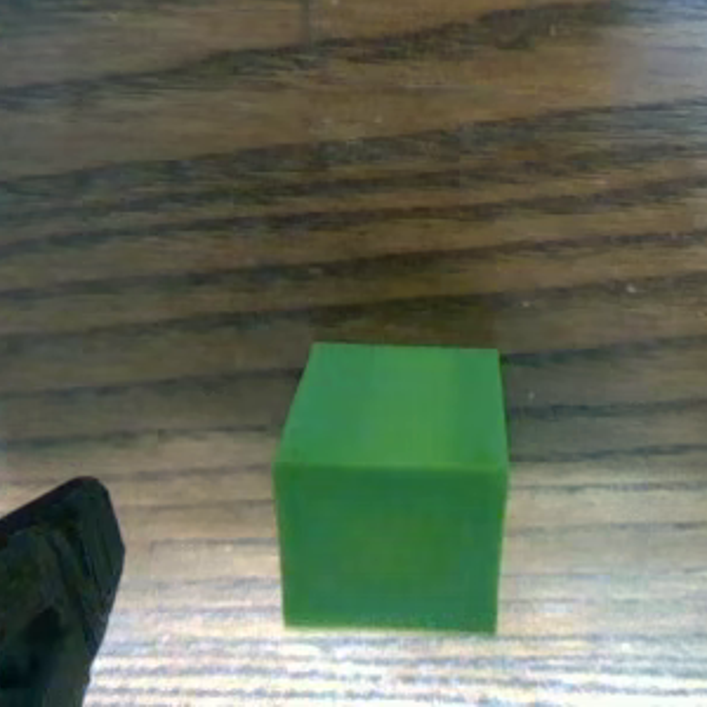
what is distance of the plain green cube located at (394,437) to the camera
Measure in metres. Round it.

0.09

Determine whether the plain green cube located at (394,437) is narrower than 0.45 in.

no

